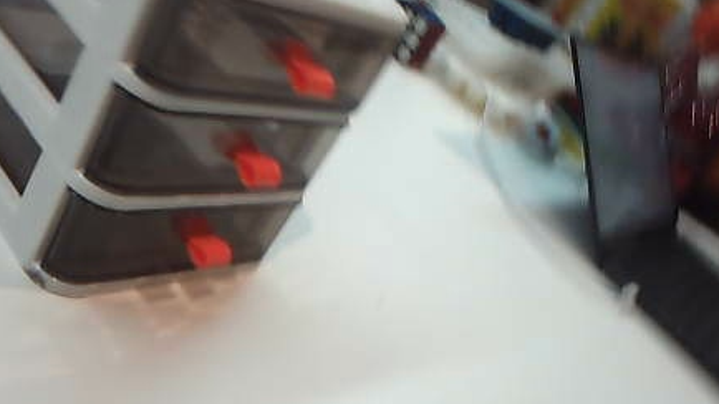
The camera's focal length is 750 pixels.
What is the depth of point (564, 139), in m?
0.959
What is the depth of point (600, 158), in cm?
76.4
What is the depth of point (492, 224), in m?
0.678
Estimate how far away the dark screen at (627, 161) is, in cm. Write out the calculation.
Real size ≈ 19.6 cm
Opposite edges: (616, 59), (635, 235)
Apparent size = √((635 − 616)² + (235 − 59)²) = 177 px
Distance = focal length × real size ÷ apparent size = 750 × 19.6 ÷ 177 = 83.1 cm
